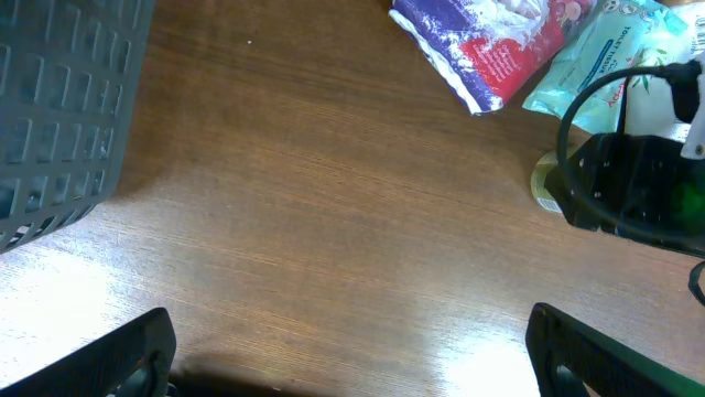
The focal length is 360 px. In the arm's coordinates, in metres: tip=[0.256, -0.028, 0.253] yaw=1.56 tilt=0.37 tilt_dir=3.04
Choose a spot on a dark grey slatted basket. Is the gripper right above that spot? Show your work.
Dark grey slatted basket: pixel (72, 40)
Spot straight below the gripper: (343, 210)
Error right in the picture ≈ -0.177 m
Error up in the picture ≈ 0.124 m
Picture right, in the arm's axes = (cos(yaw), sin(yaw)) = (cos(1.56), sin(1.56)) = (0.011, 1.000)
Picture up, in the arm's axes = (-sin(yaw), cos(yaw)) = (-1.000, 0.011)
Move = error right * picture right + error up * picture up = -0.177 * (0.011, 1.000) + 0.124 * (-1.000, 0.011) = (-0.126, -0.176) m
Target = tip + move = (0.256, -0.028) + (-0.126, -0.176) = (0.130, -0.204) m
Distance to move = sqrt((-0.126)^2 + (-0.176)^2) = 0.216 m
Lined up (within 0.02 m)? 0.216 >= 0.02, so no
